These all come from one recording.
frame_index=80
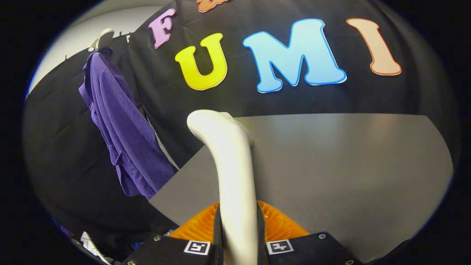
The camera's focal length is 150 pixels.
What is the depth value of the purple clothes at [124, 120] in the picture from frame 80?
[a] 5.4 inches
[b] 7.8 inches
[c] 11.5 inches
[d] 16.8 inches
c
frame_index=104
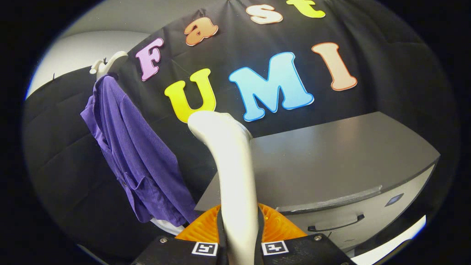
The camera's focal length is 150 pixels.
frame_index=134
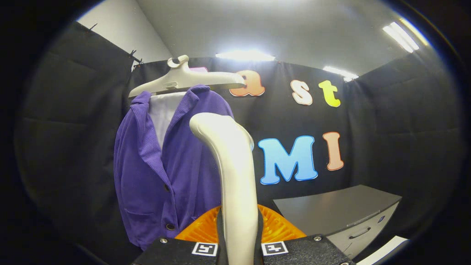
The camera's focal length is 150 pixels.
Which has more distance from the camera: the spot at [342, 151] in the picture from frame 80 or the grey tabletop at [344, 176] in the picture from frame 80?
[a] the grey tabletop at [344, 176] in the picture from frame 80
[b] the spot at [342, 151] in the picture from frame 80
b
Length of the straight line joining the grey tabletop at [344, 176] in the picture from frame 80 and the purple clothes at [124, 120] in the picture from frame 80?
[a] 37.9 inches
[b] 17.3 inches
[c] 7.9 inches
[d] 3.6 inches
b
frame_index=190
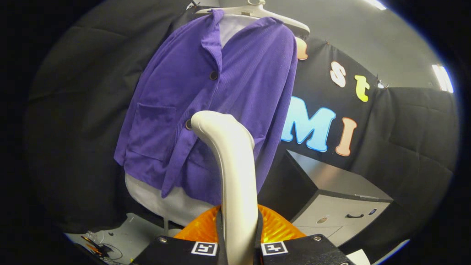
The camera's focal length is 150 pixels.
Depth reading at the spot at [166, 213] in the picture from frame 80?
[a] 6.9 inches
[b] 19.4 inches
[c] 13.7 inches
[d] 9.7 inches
a
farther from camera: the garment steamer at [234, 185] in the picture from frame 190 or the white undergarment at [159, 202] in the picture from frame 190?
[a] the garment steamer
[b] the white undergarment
b
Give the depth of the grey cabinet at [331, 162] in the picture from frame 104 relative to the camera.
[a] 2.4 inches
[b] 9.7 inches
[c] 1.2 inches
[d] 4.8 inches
b
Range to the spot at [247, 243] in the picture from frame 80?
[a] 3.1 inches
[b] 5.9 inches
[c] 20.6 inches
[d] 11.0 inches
a
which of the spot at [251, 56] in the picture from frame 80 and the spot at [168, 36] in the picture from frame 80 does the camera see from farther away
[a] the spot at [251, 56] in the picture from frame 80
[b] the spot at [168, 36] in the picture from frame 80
b
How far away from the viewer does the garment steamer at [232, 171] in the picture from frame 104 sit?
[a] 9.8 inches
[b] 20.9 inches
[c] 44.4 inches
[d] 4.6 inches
d
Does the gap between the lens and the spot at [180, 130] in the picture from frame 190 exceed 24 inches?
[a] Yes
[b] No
b
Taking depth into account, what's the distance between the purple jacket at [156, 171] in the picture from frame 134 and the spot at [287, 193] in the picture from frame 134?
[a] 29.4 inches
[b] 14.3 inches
a
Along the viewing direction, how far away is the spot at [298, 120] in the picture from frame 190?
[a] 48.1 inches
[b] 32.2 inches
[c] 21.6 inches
b
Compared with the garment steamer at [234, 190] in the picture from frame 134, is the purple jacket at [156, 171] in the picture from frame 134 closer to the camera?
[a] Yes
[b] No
b
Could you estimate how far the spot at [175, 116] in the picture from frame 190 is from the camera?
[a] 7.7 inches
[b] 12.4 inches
b
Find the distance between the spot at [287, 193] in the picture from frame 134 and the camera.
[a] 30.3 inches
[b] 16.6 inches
a
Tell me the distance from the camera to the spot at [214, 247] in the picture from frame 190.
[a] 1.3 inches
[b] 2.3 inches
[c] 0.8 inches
b
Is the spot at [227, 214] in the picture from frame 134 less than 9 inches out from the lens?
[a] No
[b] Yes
b
